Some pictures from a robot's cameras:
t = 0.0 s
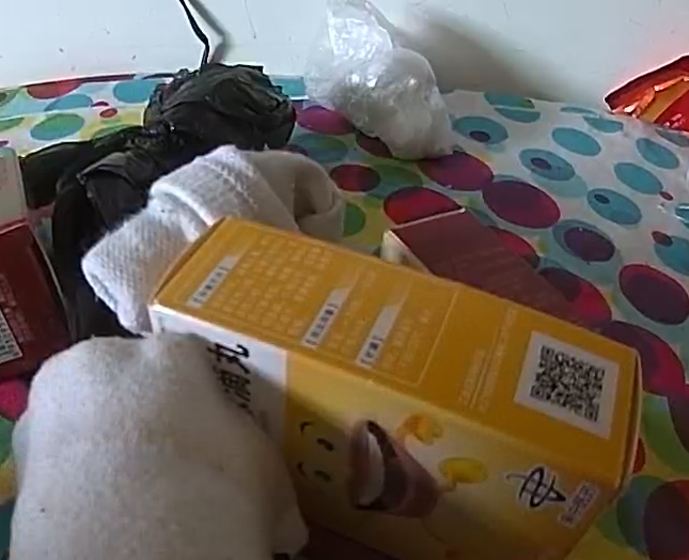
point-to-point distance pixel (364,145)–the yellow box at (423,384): 17.4 cm
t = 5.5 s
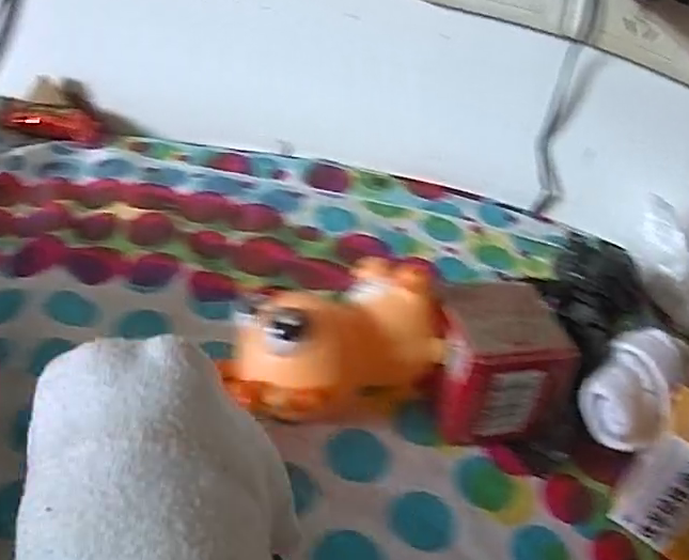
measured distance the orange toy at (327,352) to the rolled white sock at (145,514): 13.4 cm
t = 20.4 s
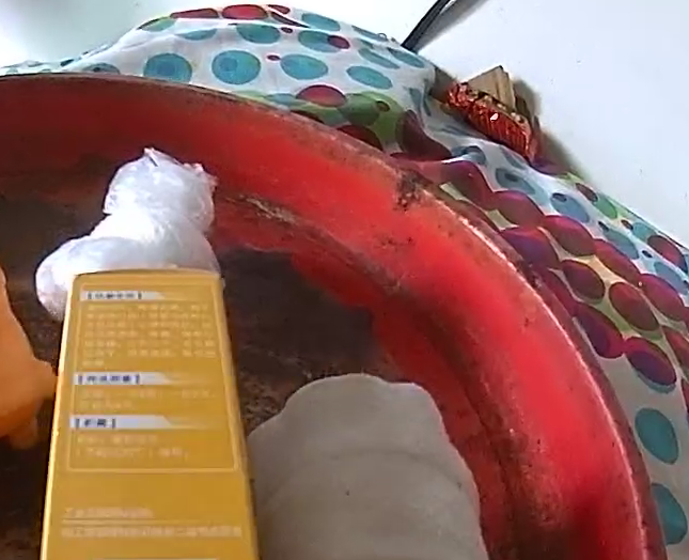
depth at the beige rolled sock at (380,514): 11.8 cm
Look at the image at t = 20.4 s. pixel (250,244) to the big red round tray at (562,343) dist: 11.7 cm
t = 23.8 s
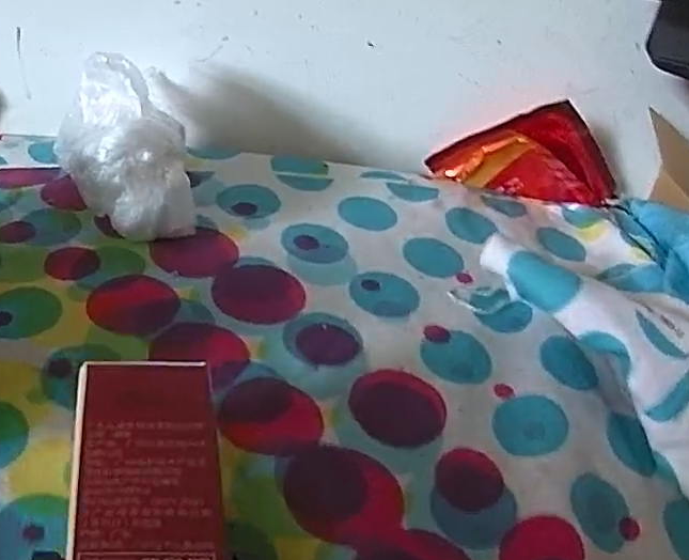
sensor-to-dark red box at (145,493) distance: 10.4 cm
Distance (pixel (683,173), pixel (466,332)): 16.1 cm
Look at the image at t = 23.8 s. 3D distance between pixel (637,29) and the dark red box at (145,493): 28.7 cm
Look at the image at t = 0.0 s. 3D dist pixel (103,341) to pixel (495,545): 7.9 cm
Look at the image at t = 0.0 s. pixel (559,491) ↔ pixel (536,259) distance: 12.7 cm
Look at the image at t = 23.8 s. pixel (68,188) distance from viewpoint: 23.9 cm
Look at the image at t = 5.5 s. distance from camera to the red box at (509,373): 22.5 cm
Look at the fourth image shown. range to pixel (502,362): 20.8 cm
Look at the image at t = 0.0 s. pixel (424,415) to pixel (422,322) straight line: 1.8 cm
